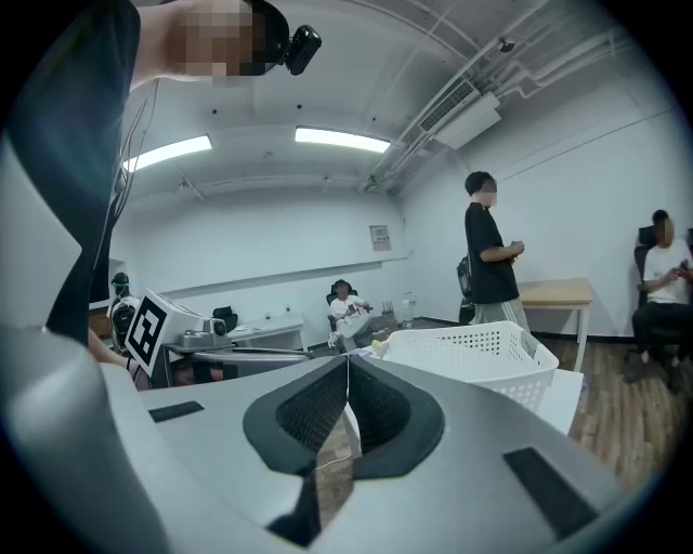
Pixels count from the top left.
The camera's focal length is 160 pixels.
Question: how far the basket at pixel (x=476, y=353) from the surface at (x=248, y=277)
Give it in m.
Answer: Roughly 2.92 m

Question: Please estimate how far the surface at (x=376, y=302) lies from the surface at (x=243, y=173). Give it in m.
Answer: Roughly 3.33 m

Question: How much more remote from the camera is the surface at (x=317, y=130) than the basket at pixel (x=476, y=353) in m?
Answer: Roughly 1.07 m

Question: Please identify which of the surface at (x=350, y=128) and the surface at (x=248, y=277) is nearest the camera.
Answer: The surface at (x=350, y=128)

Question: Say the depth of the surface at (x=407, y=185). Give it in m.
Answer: Roughly 3.19 m

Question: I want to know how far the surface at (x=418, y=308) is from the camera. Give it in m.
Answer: Roughly 3.46 m

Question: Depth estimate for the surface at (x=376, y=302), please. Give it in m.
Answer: Roughly 3.20 m

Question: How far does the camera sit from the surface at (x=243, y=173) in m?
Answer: Roughly 2.15 m

